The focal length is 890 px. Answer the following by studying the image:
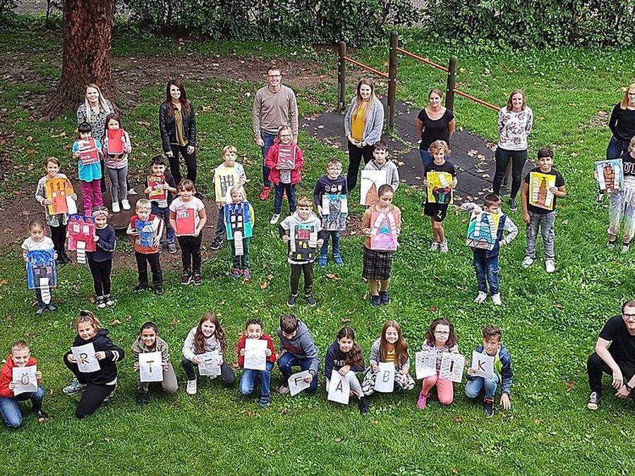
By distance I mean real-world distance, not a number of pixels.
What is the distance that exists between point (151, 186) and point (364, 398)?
3.72 meters

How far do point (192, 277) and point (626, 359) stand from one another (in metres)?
4.93

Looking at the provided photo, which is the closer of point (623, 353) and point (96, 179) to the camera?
point (623, 353)

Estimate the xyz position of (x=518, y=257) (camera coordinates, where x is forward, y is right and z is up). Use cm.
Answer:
(1086, 245, -23)

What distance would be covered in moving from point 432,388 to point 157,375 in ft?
8.64

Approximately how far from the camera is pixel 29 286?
9812mm

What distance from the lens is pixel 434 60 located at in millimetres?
17364

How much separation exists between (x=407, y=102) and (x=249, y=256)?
5.89m

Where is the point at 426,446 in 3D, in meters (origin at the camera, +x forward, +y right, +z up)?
(7.97, 0.97, -1.86)

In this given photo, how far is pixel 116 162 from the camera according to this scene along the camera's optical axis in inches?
459

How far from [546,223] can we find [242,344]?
407cm

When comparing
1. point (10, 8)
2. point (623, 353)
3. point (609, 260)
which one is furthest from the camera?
point (10, 8)

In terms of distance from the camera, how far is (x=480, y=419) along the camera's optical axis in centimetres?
830

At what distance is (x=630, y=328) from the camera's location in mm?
8205

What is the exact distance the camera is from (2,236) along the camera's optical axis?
38.0ft

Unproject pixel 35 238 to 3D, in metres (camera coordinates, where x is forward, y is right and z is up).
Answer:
(9.69, -3.05, -0.01)

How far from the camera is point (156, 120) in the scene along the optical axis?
14.7 m

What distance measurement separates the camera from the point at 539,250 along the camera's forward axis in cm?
1101

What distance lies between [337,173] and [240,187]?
3.77 feet

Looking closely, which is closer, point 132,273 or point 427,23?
point 132,273

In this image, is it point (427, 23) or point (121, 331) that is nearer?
point (121, 331)

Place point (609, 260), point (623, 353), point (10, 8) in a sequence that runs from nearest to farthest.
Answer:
point (623, 353) → point (609, 260) → point (10, 8)

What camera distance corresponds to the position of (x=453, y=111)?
49.0ft
